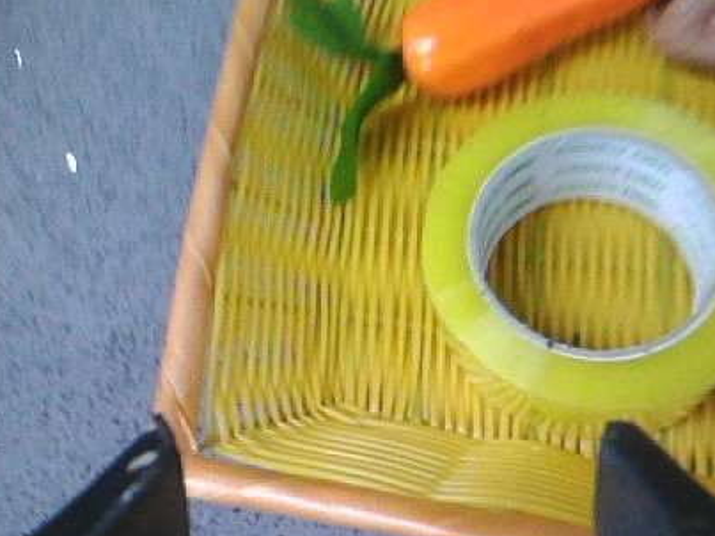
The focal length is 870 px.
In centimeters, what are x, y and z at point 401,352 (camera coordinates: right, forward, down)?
(1.6, 32.1, 3.1)

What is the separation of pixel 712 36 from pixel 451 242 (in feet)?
0.443

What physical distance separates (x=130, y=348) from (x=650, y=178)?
0.694 ft

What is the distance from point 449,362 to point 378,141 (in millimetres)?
100

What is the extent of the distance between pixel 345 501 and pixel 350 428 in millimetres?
50

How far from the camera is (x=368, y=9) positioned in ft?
1.240

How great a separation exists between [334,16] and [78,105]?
136 mm

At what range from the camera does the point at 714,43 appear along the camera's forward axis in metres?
0.323

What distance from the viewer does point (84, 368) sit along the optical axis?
0.357m

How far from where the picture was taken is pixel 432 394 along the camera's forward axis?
1.030 ft

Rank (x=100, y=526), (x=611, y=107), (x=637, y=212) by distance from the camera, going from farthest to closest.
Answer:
(x=637, y=212) → (x=611, y=107) → (x=100, y=526)

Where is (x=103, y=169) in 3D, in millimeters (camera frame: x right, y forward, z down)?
(-114, 394, -44)

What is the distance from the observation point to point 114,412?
0.347m

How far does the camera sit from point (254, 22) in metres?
0.328

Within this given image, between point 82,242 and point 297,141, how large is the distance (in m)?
0.112

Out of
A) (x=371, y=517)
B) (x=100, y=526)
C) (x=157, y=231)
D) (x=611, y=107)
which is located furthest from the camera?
(x=157, y=231)

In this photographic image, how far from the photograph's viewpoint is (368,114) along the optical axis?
36.3 centimetres

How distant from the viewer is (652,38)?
1.126 feet

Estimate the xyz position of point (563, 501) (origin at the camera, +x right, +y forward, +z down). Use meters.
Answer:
(0.058, 0.246, 0.066)

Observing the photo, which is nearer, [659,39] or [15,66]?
[659,39]

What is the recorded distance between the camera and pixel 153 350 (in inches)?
13.93

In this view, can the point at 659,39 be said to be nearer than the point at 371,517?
No

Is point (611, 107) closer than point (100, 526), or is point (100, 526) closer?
point (100, 526)
